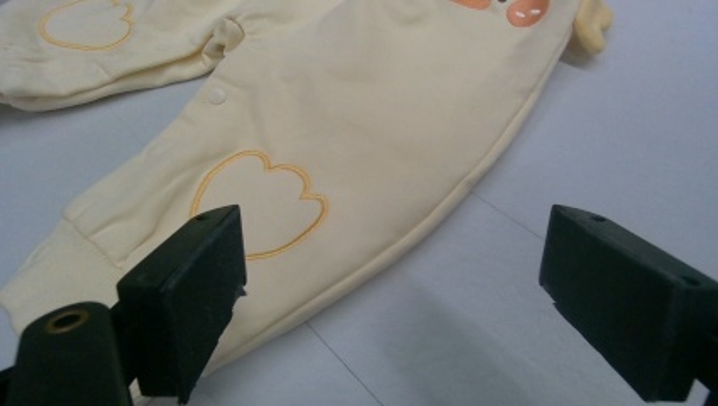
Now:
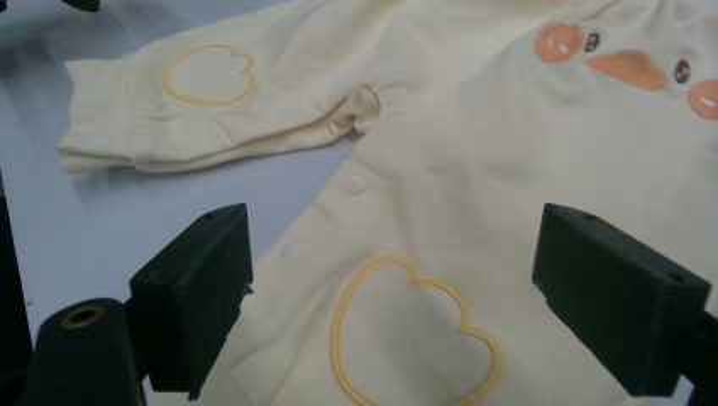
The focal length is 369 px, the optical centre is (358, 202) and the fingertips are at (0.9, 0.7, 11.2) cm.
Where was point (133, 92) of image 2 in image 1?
[5, 37]
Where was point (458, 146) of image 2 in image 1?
[309, 59]
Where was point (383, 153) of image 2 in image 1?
[243, 69]
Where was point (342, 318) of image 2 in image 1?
[201, 198]
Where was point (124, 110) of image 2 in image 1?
out of view
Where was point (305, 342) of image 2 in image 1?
[165, 215]
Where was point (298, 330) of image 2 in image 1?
[158, 206]
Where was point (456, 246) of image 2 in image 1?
[303, 136]
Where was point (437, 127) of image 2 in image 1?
[294, 48]
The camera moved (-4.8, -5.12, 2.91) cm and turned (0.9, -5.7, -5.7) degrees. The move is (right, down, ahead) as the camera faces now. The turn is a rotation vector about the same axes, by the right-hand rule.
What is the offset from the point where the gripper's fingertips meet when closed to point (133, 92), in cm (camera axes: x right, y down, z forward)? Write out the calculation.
Same point in image 1: (5, 37)
Lens distortion: small
Corrected for the turn = (5, 37) rotated by (-0.9, 5.7, 5.7) degrees = (87, 27)
Shift in y = 27 - 92 = -65 px
Pixels from centre = 27 - 202 = -175 px
Depth = (focal length · move down - pixels from centre · move ahead) / shift = (369 · (-5.12) - (-175) · 2.91) / (-65) = (-1889.28 - (-509.25)) / (-65) = -1380.03 / (-65) = 21.2 cm
Right of the camera ≈ -13.1 cm
Down from the camera ≈ -6.4 cm
Offset = (right, down, depth) - fingertips = (-13.1, -6.4, 21.2) - (0.9, 0.7, 11.2) = (-14.0, -7.1, 10.0) cm
Would the fingertips close on that exact spot? no
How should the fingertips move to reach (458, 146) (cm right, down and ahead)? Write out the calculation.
Same point in image 1: (309, 59)
Lens distortion: small
Corrected for the turn = (309, 59) rotated by (-0.9, 5.7, 5.7) degrees = (360, 64)
Shift in x = 360 - 458 = -98 px
Pixels from centre = 360 - 358 = 2 px
Depth = (focal length · move right - pixels from centre · move ahead) / shift = (369 · (-4.8) - 2 · 2.91) / (-98) = (-1771.2 - 5.82) / (-98) = -1777.02 / (-98) = 18.1 cm
Right of the camera = (x - centre x) · depth / focal length = (458 - 358) · 18.1 / 369 = 4.9 cm
Down from the camera = (y - centre y) · depth / focal length = (146 - 202) · 18.1 / 369 = -2.7 cm
Offset = (right, down, depth) - fingertips = (4.9, -2.7, 18.1) - (0.9, 0.7, 11.2) = (4.0, -3.4, 6.9) cm
Would the fingertips close on that exact spot? no
